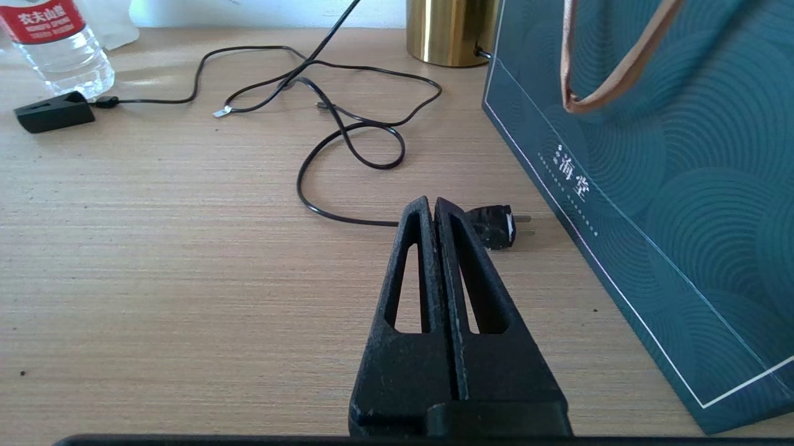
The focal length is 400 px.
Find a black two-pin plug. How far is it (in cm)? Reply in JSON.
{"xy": [496, 227], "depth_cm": 28.3}
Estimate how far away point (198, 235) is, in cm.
30.2
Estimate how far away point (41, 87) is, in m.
0.444
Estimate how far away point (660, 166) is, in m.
0.205
